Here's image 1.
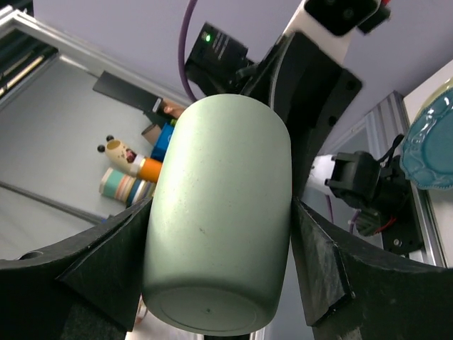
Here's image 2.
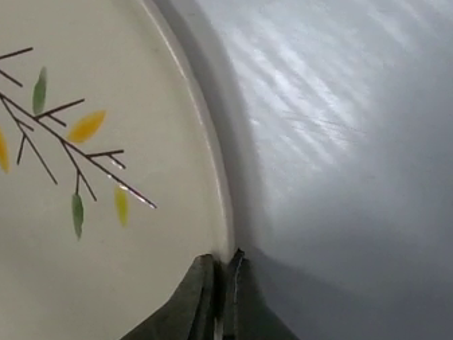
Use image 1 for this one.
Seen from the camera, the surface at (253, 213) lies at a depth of 11.3 centimeters.
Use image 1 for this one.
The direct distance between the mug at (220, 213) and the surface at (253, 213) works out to 1.3 centimeters.
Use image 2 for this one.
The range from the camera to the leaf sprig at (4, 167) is 17.7 centimeters.
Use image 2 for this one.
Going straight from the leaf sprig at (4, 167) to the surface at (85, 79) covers 4.9 centimeters.
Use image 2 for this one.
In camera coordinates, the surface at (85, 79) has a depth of 15.2 centimeters.
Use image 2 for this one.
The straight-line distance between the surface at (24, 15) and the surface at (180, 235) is 7.8 centimeters.
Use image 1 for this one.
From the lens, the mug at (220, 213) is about 11.1 centimeters away.
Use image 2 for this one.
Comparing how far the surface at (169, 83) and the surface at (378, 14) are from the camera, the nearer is the surface at (378, 14).
